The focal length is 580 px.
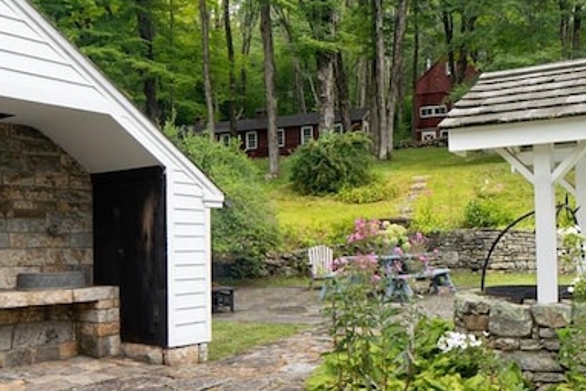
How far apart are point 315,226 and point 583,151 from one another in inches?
437

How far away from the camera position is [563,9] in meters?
19.1

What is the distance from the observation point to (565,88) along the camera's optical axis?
400cm

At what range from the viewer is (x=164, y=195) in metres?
5.93

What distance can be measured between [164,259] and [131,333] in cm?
102

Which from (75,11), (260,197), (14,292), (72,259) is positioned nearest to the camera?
(14,292)

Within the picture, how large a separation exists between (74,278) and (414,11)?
22857 millimetres

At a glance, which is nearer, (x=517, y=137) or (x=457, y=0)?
(x=517, y=137)

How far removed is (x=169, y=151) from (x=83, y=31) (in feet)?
44.0

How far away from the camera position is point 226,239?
1212 cm

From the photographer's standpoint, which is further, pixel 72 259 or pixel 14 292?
pixel 72 259

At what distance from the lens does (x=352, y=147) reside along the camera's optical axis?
17398 millimetres

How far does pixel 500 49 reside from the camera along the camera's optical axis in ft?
68.4

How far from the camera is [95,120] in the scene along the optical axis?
5792 millimetres

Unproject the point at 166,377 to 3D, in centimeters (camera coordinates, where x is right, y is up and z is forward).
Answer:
(-114, -166, 545)

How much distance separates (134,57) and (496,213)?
469 inches

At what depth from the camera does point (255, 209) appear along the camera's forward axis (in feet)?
41.4

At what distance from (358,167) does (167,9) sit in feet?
30.3

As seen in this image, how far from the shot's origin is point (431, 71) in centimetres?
2849

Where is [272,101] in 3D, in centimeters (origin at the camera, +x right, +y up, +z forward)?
(-71, 338, 2110)

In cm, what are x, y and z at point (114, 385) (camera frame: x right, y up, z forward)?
(-153, -165, 522)

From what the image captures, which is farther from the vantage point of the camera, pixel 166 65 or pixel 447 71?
pixel 447 71

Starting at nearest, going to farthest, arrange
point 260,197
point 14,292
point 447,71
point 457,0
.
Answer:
point 14,292, point 260,197, point 457,0, point 447,71
